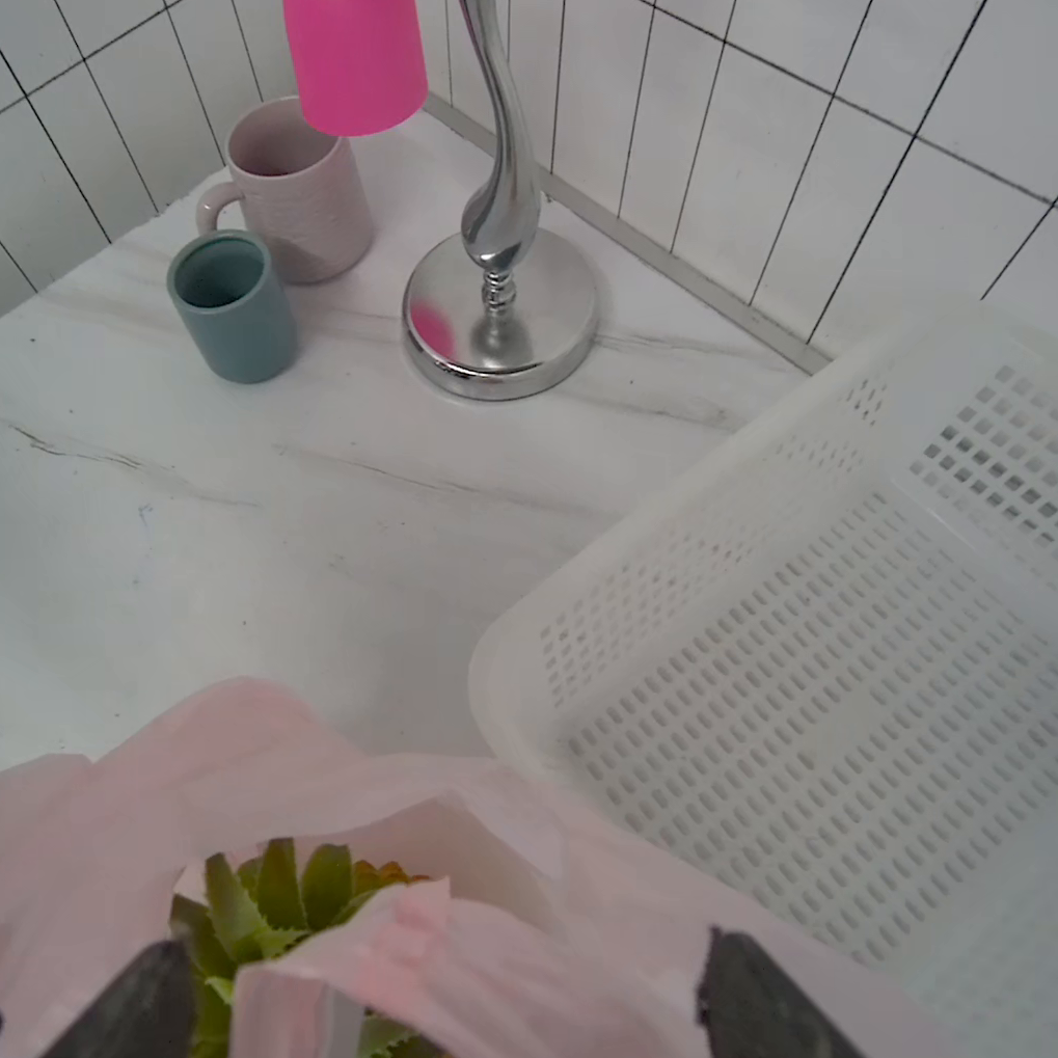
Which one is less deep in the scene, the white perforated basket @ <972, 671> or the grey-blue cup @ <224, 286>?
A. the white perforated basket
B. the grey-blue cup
A

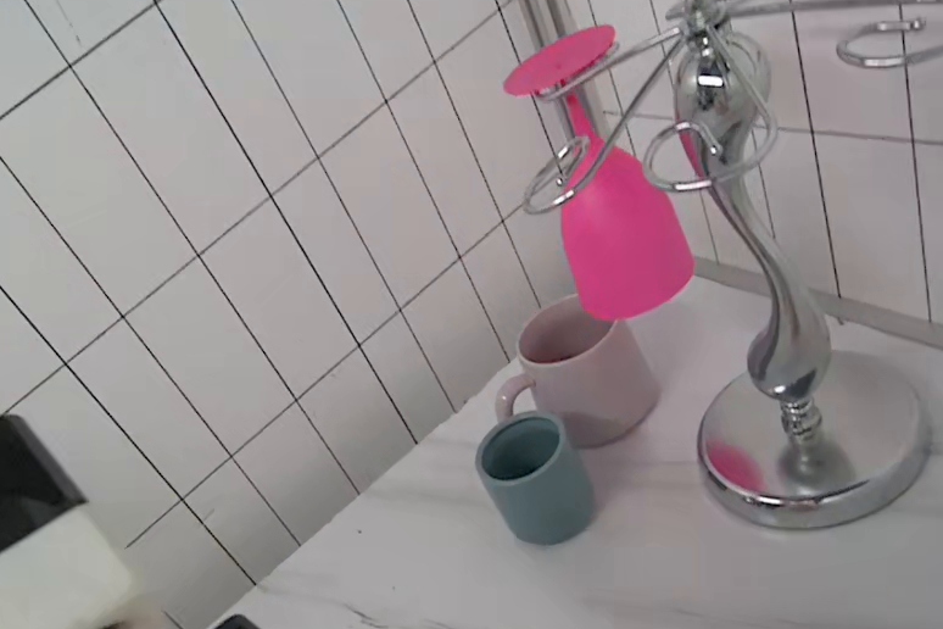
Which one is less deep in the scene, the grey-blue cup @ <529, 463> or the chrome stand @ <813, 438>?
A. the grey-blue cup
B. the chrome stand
B

